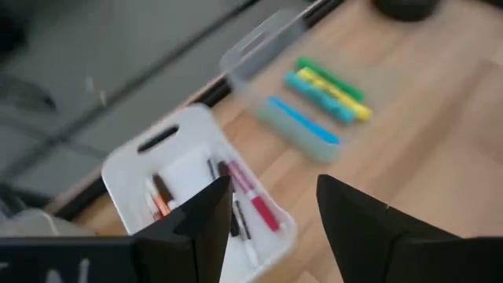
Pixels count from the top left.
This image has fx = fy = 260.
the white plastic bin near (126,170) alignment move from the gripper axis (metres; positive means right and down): (-0.16, 0.08)
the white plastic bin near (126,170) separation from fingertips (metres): 0.26
